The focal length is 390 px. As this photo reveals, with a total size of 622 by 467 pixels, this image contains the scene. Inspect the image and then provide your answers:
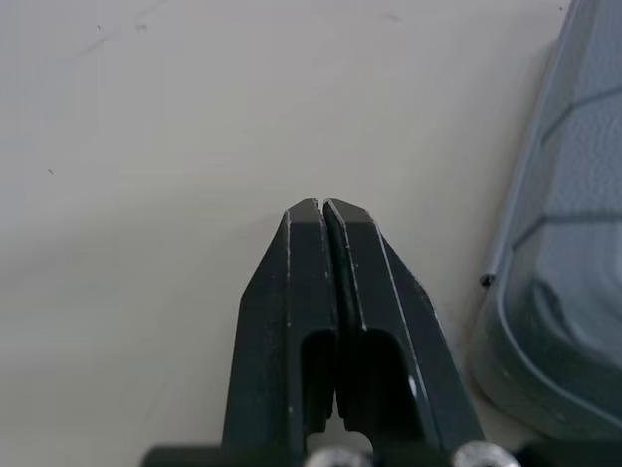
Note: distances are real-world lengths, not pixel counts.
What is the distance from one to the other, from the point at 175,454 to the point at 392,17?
173 millimetres

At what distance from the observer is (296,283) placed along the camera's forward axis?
63mm

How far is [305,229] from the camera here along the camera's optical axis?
0.073 m

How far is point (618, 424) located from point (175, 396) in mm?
81

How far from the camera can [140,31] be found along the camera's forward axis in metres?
0.192

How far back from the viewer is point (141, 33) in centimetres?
19.0

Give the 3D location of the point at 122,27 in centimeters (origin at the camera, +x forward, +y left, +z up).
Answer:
(19.6, 9.6, 10.6)

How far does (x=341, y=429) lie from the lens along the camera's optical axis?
0.234 feet

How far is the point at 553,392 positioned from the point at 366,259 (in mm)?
38

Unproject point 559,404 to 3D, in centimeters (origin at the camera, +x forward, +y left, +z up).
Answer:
(6.4, -4.1, -2.9)

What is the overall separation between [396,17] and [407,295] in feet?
0.472

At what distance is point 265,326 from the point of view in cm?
5.9

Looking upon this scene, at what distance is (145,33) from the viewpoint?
0.624 ft

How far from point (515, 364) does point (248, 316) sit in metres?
0.046

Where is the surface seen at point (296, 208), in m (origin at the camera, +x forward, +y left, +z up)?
(0.084, 0.003, 0.005)

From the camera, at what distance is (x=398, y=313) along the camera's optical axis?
6.0cm

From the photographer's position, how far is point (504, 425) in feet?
0.240
